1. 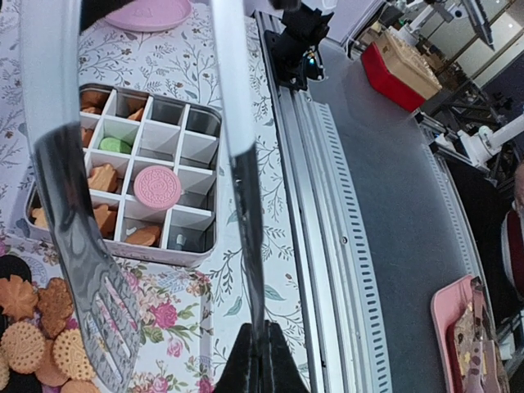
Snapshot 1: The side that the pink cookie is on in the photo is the left.
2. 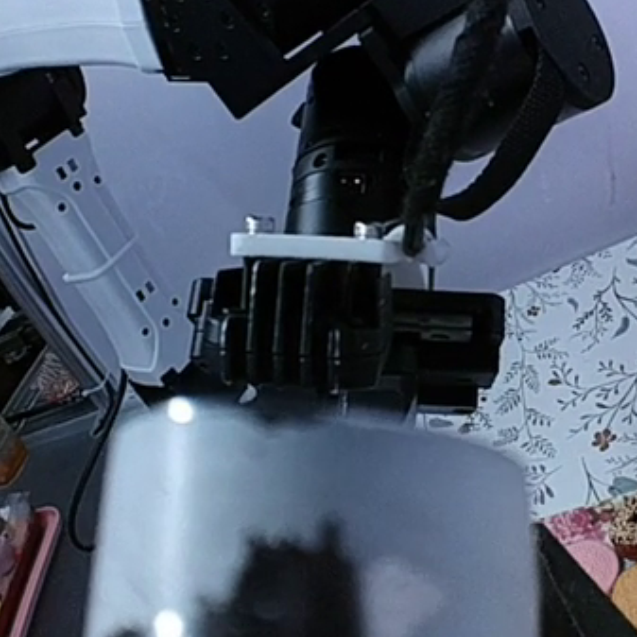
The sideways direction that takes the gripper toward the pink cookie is right.
